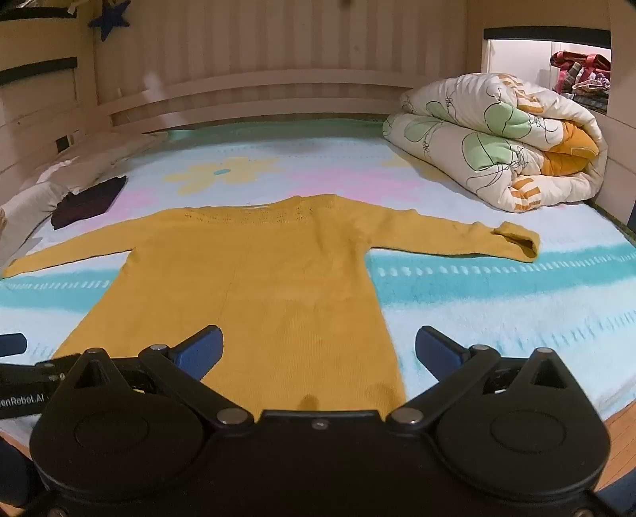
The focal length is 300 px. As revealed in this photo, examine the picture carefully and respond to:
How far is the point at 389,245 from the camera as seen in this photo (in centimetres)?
40.7

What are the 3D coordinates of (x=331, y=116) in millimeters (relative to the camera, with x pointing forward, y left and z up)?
(1150, -23, 626)

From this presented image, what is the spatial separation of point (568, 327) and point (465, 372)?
321mm

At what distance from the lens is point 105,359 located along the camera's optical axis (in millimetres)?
71

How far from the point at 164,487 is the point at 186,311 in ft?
0.97

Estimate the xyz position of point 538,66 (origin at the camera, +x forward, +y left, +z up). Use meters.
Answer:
(1.087, -1.200, 1.127)

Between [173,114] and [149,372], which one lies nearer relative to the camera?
[149,372]

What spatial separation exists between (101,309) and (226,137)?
2.821ft

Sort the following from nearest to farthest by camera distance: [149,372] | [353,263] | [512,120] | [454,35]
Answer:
[149,372] < [353,263] < [512,120] < [454,35]

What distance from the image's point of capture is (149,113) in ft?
3.33

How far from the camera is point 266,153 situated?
807 mm

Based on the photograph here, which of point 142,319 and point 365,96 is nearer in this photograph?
point 142,319

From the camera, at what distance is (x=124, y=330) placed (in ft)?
0.90

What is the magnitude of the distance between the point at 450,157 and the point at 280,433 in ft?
2.23

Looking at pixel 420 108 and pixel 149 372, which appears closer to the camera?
pixel 149 372

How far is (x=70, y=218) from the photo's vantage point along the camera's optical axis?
511 millimetres

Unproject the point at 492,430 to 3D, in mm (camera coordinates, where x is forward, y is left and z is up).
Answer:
(48, -34, -34)

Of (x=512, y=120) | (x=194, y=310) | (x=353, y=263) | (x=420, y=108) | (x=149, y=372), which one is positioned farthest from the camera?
(x=420, y=108)

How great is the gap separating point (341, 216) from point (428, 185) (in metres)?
0.27

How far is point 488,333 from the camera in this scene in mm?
278

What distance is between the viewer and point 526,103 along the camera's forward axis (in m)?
0.44

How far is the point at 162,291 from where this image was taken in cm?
33.5

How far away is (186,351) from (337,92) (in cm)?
125.5
